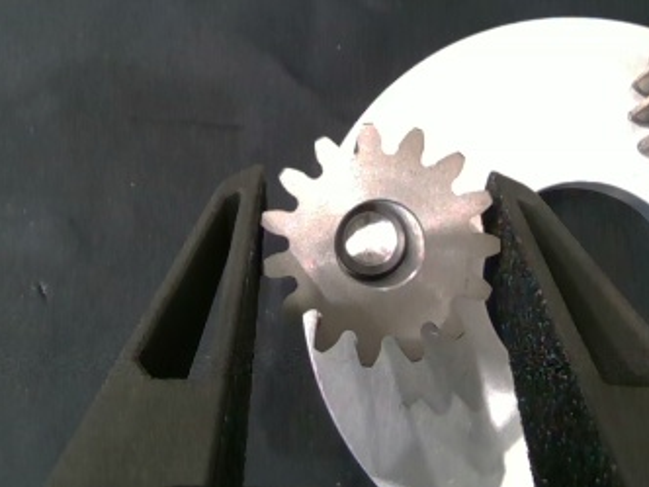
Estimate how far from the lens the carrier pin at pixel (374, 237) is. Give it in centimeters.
11.5 cm.

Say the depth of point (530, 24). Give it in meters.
0.165 m.

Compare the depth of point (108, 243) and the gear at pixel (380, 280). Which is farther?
Point (108, 243).

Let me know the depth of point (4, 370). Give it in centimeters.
16.1 cm.

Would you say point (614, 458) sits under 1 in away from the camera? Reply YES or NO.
NO.

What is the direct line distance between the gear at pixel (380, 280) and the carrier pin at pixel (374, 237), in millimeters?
9 mm.

